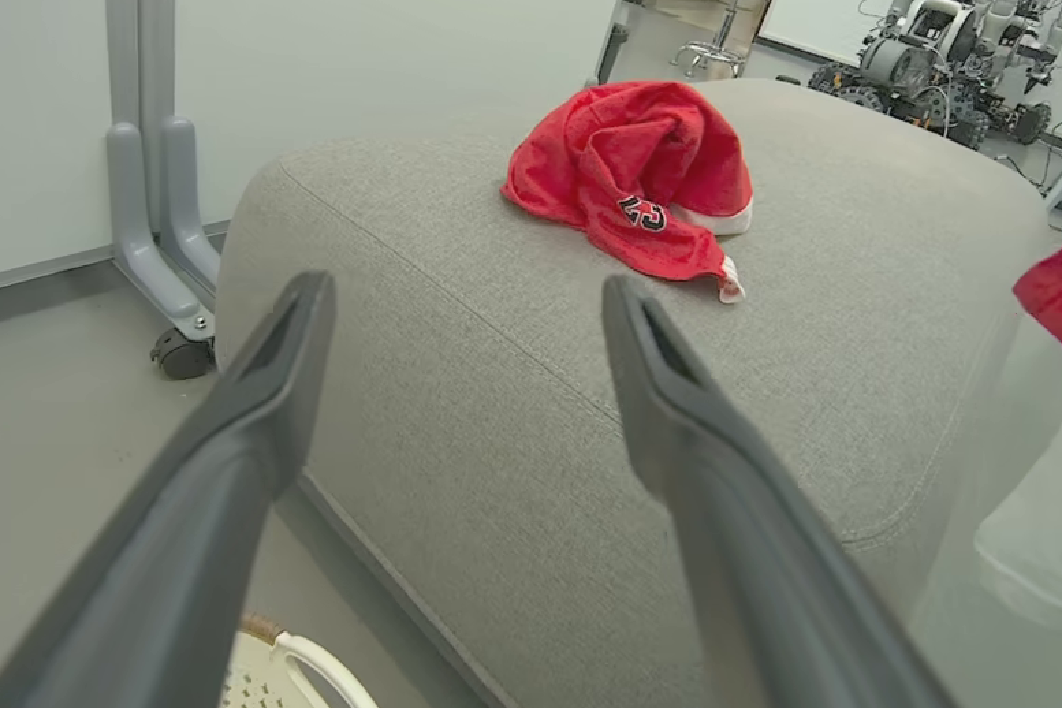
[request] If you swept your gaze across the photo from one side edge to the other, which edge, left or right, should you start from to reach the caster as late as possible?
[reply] Right.
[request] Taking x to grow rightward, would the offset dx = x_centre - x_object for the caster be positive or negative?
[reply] Positive.
